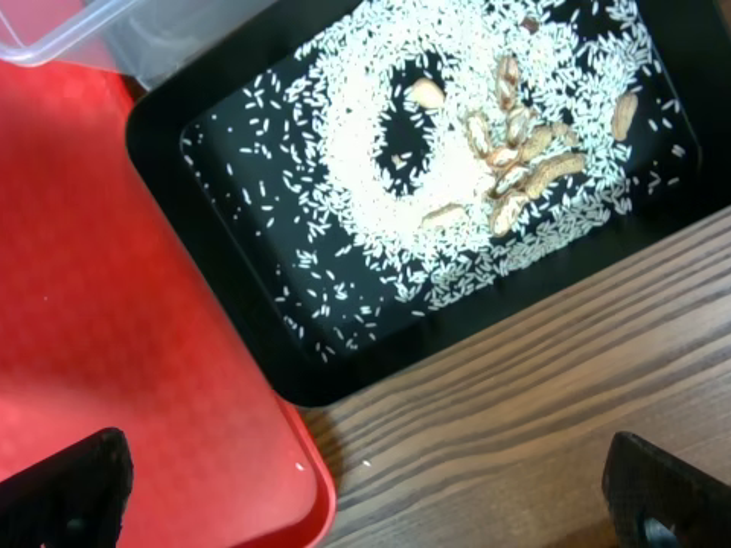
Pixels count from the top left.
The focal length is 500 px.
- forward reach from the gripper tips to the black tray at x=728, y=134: 173 mm
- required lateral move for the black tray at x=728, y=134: Right
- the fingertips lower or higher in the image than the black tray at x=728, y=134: Lower
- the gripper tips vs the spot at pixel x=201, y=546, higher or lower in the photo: Higher
